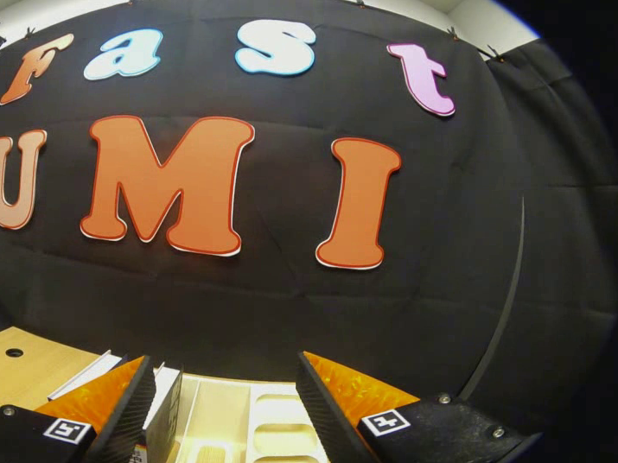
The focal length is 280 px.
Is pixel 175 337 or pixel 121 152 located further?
pixel 175 337

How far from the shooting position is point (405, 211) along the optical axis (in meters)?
0.58

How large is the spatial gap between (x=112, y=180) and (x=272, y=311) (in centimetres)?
45.0

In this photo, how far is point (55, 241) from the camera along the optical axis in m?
0.43

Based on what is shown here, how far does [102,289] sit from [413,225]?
0.71m

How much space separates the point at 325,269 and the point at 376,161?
0.878 feet

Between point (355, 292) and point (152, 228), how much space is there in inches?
17.45

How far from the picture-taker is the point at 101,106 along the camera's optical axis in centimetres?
41.7

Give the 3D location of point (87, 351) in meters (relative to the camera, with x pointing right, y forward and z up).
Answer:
(-0.564, 0.500, -0.376)

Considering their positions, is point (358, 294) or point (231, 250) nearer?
point (231, 250)

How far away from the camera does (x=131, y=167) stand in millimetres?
441

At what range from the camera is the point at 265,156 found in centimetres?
49.5

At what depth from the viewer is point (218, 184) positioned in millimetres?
480

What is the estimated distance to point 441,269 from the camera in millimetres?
628

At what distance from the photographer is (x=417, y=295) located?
2.041ft

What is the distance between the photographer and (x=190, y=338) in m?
0.54

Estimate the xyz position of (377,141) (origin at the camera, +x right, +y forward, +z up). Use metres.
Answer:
(0.156, 0.547, 0.209)

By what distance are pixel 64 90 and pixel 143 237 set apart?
0.49m

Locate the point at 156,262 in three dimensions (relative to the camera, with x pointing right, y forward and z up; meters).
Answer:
(-0.300, 0.486, -0.069)

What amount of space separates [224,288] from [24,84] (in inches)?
34.44

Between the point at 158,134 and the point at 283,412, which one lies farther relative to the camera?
the point at 158,134
